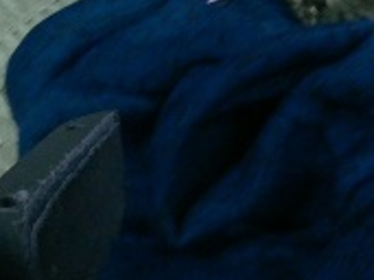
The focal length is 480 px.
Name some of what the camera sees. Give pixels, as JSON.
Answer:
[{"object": "crumpled dark blue cloth", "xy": [263, 141]}]

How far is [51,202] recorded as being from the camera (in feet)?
0.247

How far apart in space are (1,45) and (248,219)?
0.189 meters

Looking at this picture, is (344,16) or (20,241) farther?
(344,16)

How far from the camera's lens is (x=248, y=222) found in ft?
0.531

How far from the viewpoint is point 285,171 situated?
15.5 cm

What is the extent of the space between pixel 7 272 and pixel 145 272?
0.360 ft

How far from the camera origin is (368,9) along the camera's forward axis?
0.505ft

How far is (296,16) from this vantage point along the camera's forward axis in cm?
20.1

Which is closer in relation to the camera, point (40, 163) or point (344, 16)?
point (40, 163)

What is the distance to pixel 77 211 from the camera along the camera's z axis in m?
0.084

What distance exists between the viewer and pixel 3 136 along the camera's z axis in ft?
0.870

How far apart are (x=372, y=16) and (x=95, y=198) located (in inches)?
4.54

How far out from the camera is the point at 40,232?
0.239 ft

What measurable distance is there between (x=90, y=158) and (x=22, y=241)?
22mm

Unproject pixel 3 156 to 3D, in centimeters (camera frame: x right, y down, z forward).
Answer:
(-9.2, 0.8, 26.2)

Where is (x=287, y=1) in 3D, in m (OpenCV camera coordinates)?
(0.045, -0.062, 0.203)
